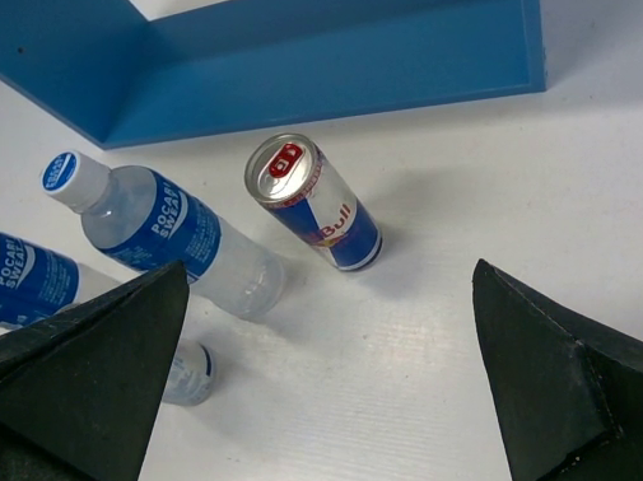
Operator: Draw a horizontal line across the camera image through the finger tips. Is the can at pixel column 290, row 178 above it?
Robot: yes
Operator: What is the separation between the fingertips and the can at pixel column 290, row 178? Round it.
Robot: 17 centimeters
